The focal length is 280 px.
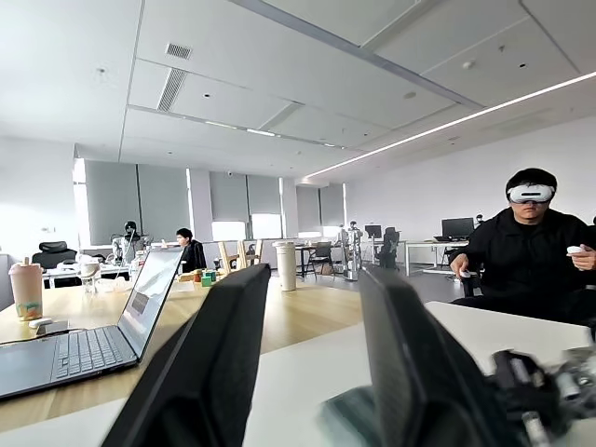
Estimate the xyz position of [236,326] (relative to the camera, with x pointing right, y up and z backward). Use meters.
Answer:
(-0.016, -0.020, -0.066)

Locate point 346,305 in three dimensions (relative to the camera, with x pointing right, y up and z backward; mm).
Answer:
(131, -195, -876)

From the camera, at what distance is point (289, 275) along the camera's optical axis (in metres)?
1.049

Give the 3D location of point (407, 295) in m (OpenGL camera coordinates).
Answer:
(0.025, -0.013, -0.069)

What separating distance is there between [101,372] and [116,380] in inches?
1.39

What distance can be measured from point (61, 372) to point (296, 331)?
40.8 cm

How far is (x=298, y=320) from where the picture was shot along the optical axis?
72.3 centimetres

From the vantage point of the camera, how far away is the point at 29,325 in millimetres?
678

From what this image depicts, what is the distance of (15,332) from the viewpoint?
621 millimetres

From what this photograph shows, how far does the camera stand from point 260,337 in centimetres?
8.4

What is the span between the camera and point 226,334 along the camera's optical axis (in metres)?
0.062

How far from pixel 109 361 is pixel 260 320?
511 millimetres

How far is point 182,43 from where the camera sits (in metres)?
2.098

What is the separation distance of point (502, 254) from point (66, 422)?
140.9 cm

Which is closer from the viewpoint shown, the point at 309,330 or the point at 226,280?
the point at 226,280

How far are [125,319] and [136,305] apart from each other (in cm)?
5.5

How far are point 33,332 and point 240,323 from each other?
829 mm

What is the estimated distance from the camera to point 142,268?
712 millimetres

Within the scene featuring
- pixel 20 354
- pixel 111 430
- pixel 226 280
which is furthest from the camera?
pixel 20 354

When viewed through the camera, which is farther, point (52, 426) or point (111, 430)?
point (52, 426)

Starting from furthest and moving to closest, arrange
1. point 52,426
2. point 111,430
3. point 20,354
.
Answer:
point 20,354, point 52,426, point 111,430

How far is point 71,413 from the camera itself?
344 millimetres
